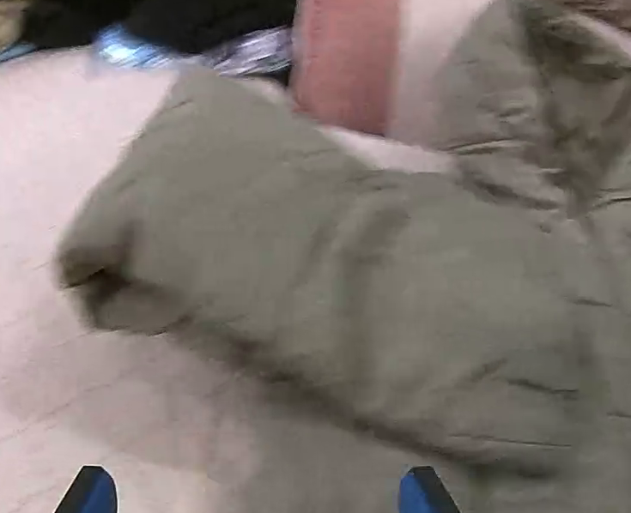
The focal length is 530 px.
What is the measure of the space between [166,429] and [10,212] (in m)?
0.212

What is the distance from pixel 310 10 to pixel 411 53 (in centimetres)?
13.6

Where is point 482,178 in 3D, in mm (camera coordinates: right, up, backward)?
(139, 68, -425)

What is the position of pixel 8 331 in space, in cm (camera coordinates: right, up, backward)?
(-16.2, -3.6, -24.3)

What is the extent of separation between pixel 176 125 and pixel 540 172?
1.041 ft

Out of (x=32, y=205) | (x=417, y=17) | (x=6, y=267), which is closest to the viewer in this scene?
(x=6, y=267)

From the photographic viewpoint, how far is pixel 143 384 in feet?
0.778

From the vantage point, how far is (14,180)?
0.358 m

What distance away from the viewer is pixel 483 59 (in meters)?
0.420

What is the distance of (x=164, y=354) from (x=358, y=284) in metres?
0.109

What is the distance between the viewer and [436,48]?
0.545m

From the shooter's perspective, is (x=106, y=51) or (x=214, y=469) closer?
(x=214, y=469)

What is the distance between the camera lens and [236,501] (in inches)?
7.83

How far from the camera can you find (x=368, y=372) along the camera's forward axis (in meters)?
0.201

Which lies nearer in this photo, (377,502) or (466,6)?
(377,502)

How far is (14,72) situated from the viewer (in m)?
0.514

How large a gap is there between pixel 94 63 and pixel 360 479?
547 millimetres

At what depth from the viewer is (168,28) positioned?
562 mm

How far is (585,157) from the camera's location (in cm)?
50.9

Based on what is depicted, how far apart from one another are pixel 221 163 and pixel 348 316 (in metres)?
0.085

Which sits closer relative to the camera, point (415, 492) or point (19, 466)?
point (415, 492)

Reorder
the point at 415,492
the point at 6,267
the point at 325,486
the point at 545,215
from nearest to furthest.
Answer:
the point at 415,492 < the point at 325,486 < the point at 6,267 < the point at 545,215

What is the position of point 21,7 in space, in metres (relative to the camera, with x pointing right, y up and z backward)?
(-0.348, 0.327, -0.530)
